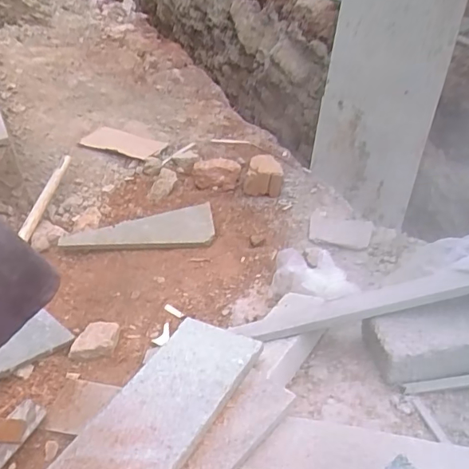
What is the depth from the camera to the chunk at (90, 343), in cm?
72.3
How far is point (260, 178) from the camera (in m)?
1.062
